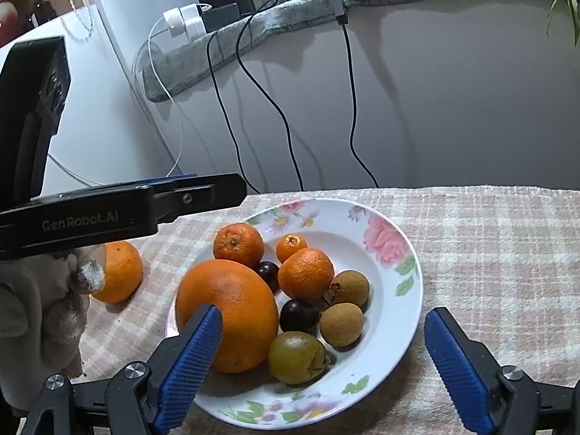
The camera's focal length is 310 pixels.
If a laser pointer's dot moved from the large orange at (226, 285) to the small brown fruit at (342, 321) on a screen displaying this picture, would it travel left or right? right
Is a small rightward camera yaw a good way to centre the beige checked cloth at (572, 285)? yes
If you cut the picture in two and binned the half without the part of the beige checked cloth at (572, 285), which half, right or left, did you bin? left
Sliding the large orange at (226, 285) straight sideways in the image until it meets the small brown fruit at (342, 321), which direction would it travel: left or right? right
